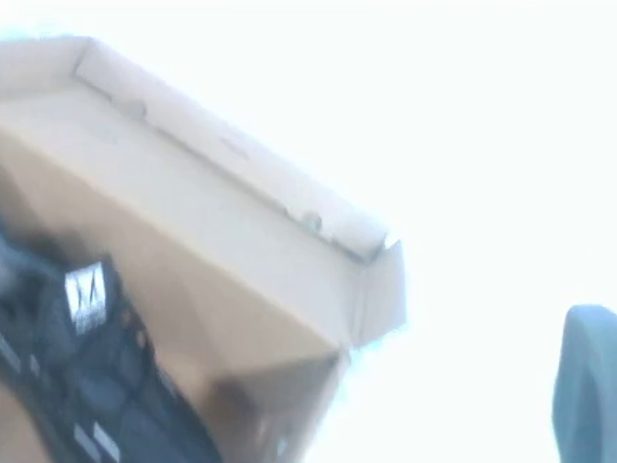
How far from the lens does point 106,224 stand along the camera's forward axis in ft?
1.876

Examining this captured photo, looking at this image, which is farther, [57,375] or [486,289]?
[486,289]

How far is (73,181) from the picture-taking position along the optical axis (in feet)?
1.848

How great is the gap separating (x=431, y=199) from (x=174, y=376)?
27.5cm

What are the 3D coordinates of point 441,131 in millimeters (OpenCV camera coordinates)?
(111, -83, 698)

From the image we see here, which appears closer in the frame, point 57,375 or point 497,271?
point 57,375

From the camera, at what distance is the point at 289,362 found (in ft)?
1.914

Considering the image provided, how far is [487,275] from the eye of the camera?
0.761 m

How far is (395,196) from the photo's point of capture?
750 millimetres

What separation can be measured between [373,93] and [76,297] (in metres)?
0.312

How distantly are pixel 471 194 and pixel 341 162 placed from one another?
11.8cm

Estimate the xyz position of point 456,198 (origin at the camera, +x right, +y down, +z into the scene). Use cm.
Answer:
(12.9, -2.9, 72.7)

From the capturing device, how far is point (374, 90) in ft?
2.289

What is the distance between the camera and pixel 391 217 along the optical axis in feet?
2.500

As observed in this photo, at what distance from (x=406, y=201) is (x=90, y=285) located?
0.324 m

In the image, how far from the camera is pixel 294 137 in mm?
753

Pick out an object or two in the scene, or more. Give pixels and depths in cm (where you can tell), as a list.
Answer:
- shoe (55,378): 51.3 cm
- box (193,212)
